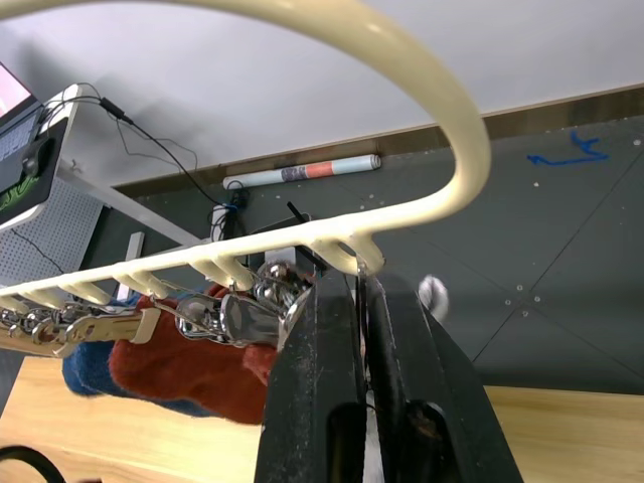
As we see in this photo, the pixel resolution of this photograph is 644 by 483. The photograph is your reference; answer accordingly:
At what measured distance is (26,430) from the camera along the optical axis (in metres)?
0.503

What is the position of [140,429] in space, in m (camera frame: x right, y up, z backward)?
(-0.198, -0.207, -0.421)

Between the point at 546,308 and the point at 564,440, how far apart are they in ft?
2.379

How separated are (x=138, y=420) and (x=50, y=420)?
0.158 meters

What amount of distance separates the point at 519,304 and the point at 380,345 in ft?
3.175

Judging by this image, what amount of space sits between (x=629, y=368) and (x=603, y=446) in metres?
0.719

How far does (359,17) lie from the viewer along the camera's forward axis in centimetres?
7.1

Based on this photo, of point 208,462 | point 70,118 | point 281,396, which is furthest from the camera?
point 70,118

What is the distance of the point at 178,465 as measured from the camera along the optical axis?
1.257 feet

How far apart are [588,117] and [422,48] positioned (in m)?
1.178

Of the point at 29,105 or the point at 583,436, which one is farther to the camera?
the point at 29,105

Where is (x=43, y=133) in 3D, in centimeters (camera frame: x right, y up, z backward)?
(-71.6, 26.9, -99.4)

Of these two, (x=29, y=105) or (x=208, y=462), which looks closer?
(x=208, y=462)

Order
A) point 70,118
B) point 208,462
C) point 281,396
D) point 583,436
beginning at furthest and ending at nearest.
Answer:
1. point 70,118
2. point 208,462
3. point 583,436
4. point 281,396

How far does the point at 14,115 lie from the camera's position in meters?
1.075

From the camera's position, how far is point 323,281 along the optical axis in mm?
85

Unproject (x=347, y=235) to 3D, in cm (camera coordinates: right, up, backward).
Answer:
(0.6, 0.1, -8.8)

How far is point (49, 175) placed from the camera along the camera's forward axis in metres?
0.889

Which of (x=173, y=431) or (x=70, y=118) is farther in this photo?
(x=70, y=118)

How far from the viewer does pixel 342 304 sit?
7.7 cm

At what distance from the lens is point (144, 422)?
1.388 feet

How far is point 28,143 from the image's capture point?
99.8cm

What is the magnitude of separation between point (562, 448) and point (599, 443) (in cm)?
2.1
